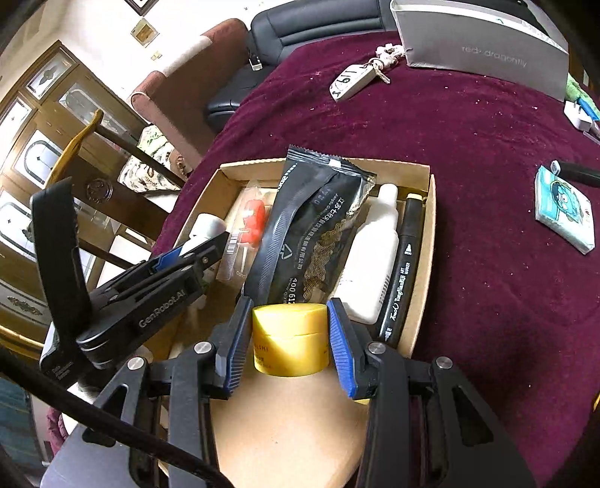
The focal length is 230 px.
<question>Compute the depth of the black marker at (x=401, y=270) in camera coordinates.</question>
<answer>0.127 m</answer>
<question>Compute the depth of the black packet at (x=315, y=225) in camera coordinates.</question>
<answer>0.136 m</answer>
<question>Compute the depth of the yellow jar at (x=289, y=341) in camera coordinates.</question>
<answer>0.096 m</answer>
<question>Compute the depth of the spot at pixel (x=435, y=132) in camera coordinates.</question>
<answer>0.172 m</answer>
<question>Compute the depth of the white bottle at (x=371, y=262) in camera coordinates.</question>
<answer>0.128 m</answer>
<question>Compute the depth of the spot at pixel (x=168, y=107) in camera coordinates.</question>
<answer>0.886 m</answer>
